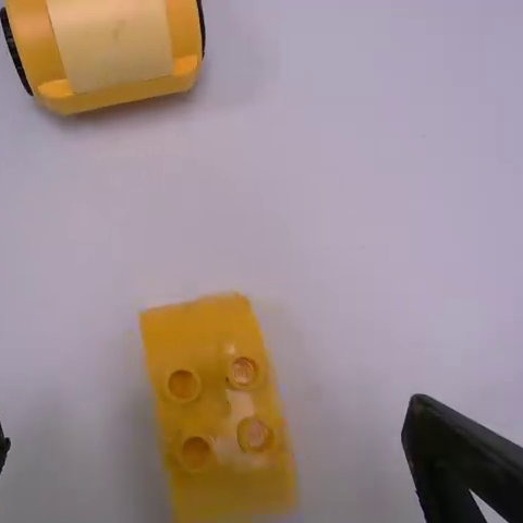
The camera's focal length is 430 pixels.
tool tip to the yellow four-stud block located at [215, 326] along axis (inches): 0.9
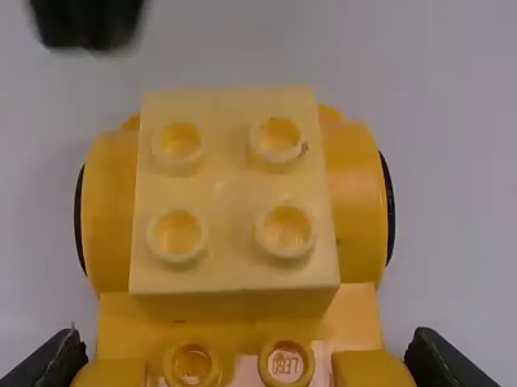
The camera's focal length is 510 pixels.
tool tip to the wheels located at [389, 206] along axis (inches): 0.6
